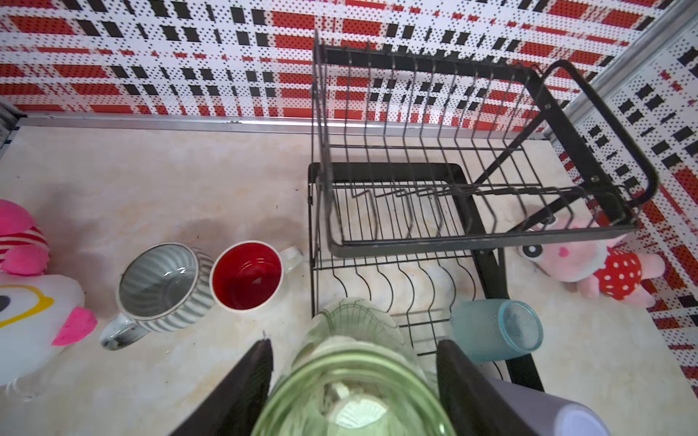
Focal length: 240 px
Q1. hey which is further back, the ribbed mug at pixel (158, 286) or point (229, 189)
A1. point (229, 189)

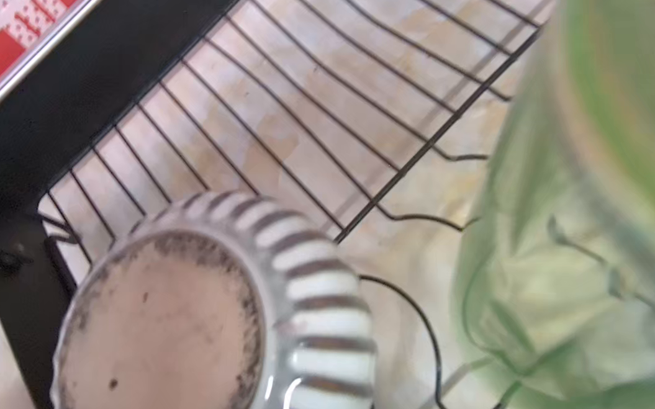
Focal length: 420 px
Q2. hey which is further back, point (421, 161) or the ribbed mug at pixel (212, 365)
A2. point (421, 161)

